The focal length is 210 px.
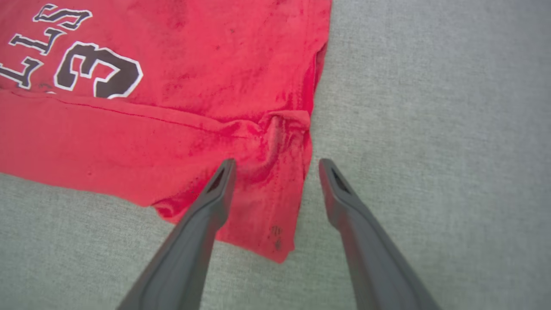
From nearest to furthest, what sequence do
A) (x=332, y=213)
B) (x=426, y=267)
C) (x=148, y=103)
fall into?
(x=332, y=213)
(x=426, y=267)
(x=148, y=103)

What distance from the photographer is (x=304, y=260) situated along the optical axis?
0.425ft

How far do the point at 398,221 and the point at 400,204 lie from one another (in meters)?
0.011

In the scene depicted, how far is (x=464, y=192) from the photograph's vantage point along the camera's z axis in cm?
13.4

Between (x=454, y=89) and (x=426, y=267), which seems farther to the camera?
(x=454, y=89)

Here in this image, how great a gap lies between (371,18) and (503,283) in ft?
0.691

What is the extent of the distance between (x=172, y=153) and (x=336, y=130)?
0.111m

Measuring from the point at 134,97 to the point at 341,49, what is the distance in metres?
0.160

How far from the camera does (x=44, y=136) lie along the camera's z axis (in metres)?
0.141

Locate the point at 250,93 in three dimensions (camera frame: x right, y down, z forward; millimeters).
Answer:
(-17, -43, 148)

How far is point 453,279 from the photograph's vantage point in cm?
12.4

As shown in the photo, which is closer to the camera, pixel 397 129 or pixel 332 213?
pixel 332 213

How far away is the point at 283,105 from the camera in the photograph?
0.465ft

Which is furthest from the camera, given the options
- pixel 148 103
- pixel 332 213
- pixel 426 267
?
pixel 148 103

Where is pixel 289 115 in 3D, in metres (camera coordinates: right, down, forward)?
(0.010, -0.025, 0.134)

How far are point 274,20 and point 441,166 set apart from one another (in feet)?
0.530

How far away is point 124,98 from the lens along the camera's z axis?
0.495 ft

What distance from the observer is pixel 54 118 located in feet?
0.473

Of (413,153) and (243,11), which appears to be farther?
(243,11)

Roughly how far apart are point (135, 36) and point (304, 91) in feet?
0.456

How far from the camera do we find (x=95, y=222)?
140 mm

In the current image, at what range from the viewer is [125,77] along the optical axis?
157mm

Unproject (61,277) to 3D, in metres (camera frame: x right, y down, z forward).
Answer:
(-0.148, 0.086, 0.137)
